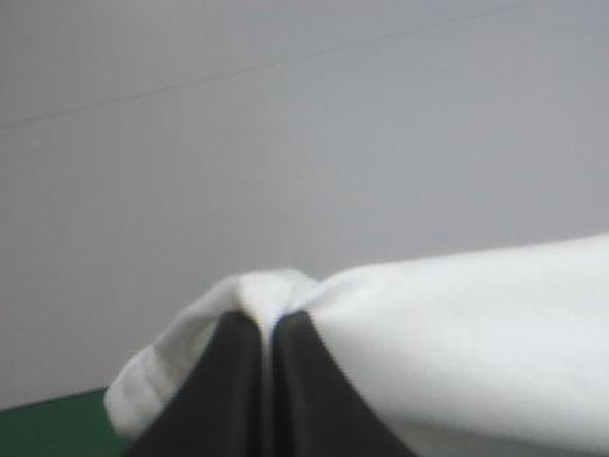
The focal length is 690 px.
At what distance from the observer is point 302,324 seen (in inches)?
4.33

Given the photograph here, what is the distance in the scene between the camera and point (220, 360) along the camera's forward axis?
0.10 meters

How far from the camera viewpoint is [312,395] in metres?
0.09

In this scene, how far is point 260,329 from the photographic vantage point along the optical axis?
0.358ft

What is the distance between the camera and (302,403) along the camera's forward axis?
0.288 feet

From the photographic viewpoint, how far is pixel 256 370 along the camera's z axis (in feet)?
0.33

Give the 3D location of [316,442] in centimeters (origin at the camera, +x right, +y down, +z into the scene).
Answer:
(0.1, 2.4, 7.9)

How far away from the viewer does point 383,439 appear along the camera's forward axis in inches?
3.18

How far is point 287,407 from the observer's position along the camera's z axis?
0.296 ft

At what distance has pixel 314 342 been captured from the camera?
104 millimetres
